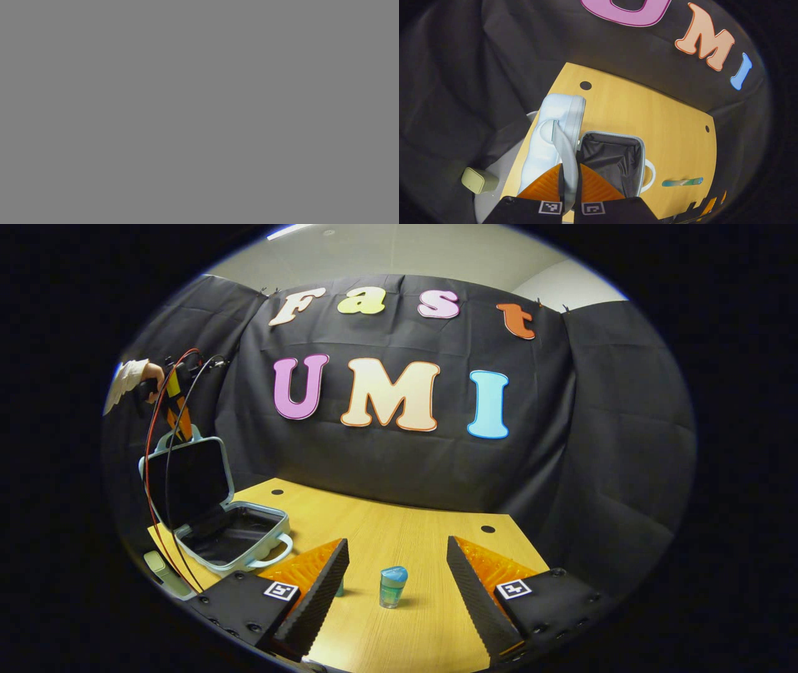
What distance is the surface at (597, 97) from the camera at in cm?
Answer: 57.4 centimeters
Which is the more faraway one, the surface at (662, 30) or the surface at (614, 79)?
Answer: the surface at (614, 79)
how far between the surface at (662, 30) and the olive block near (479, 179)
Measure in cm.
Answer: 133.2 centimeters
